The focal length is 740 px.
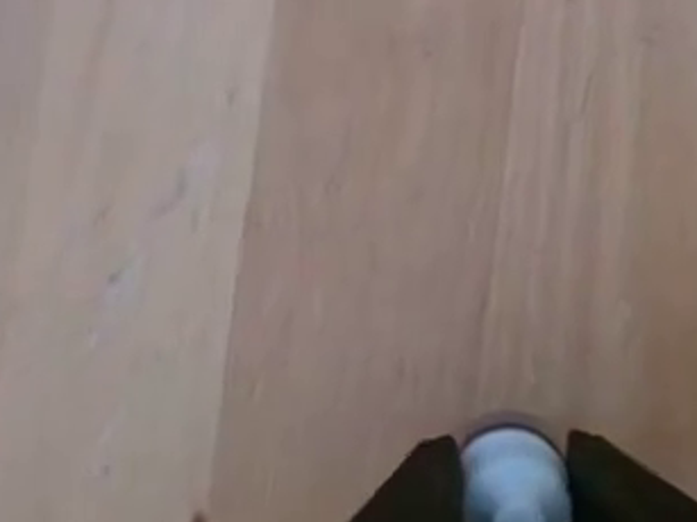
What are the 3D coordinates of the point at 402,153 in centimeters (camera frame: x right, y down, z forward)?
(1.1, -2.1, 14.4)

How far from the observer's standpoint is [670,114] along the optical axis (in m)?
0.134

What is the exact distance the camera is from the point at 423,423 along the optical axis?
0.442 ft

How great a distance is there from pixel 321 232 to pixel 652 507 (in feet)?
0.284

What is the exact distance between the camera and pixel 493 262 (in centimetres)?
13.7

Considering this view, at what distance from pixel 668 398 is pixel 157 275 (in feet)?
0.330

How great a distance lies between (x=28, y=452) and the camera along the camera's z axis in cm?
15.1

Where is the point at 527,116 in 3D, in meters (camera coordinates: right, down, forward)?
(0.034, -0.027, 0.139)

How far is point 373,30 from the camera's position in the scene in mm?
149

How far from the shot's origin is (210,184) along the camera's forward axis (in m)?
0.151

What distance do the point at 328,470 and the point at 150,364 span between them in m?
0.041

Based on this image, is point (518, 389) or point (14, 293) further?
point (14, 293)

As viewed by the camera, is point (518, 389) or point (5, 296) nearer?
point (518, 389)

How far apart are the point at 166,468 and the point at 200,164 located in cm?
6.0

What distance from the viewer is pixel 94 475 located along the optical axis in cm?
14.7

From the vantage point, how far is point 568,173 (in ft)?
0.446

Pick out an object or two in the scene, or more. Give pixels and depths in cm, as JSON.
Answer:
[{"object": "wood-grain worktop", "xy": [157, 207], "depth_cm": 15.3}]
